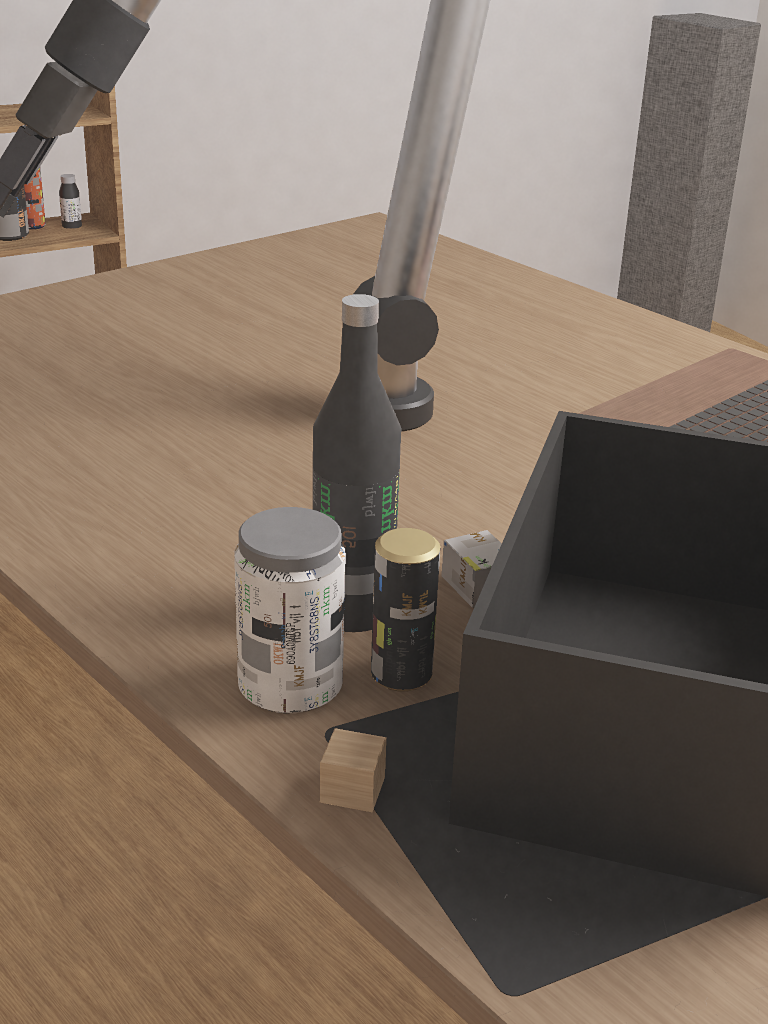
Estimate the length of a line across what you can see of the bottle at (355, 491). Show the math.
Actual size: about 30.5 cm
Edge pixels: (352, 631), (360, 294)
Apparent size = sqrt((360 - 352)^2 + (631 - 294)^2) = 337 px
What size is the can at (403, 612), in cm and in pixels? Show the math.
Actual size: about 13.9 cm
Edge pixels: (399, 690), (408, 528)
Apparent size = sqrt((408 - 399)^2 + (690 - 528)^2) = 162 px
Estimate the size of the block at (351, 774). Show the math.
Actual size: about 5.4 cm
Edge pixels: (345, 806), (359, 733)
Apparent size = sqrt((359 - 345)^2 + (806 - 733)^2) = 74 px
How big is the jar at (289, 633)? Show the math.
Actual size: about 16.8 cm
Edge pixels: (289, 507), (289, 713)
Apparent size = 713 - 507 = 206 px
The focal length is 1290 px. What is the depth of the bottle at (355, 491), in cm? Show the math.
Distance from the camera = focal length * actual size / apparent size = 1290 * 30.5 / 337 = 116.8 cm
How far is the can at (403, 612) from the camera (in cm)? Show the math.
Distance from the camera = focal length * actual size / apparent size = 1290 * 13.9 / 162 = 110.7 cm
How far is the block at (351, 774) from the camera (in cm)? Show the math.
Distance from the camera = focal length * actual size / apparent size = 1290 * 5.4 / 74 = 94.1 cm
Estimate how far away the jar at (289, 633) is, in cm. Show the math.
Distance from the camera = focal length * actual size / apparent size = 1290 * 16.8 / 206 = 105.2 cm
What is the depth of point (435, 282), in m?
2.001
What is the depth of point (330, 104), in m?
3.468
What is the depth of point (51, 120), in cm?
122.0
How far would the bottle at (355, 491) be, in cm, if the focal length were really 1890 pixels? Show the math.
Distance from the camera = focal length * actual size / apparent size = 1890 * 30.5 / 337 = 171.1 cm
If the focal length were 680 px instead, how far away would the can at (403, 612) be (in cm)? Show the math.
Distance from the camera = focal length * actual size / apparent size = 680 * 13.9 / 162 = 58.3 cm
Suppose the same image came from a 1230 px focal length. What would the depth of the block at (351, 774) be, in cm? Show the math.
Distance from the camera = focal length * actual size / apparent size = 1230 * 5.4 / 74 = 89.8 cm
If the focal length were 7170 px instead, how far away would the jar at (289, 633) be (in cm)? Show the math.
Distance from the camera = focal length * actual size / apparent size = 7170 * 16.8 / 206 = 584.7 cm
